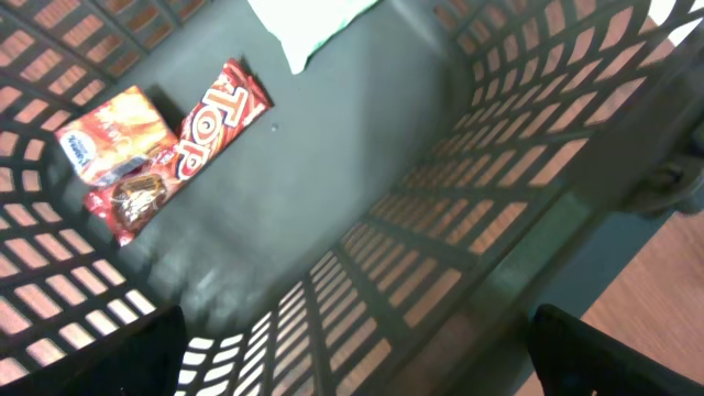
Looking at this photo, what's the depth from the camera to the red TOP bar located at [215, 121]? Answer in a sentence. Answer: The distance between the lens and the red TOP bar located at [215, 121] is 0.267 m.
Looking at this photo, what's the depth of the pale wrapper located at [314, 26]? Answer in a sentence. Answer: The distance between the lens and the pale wrapper located at [314, 26] is 0.296 m.
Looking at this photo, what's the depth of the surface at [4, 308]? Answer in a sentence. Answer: The distance between the lens and the surface at [4, 308] is 0.174 m.
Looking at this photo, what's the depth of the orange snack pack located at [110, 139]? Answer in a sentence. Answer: The distance between the lens and the orange snack pack located at [110, 139] is 0.240 m.
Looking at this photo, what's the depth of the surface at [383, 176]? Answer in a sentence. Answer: The distance between the lens and the surface at [383, 176] is 0.310 m.
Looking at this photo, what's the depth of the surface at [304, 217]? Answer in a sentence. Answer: The distance between the lens and the surface at [304, 217] is 0.298 m.
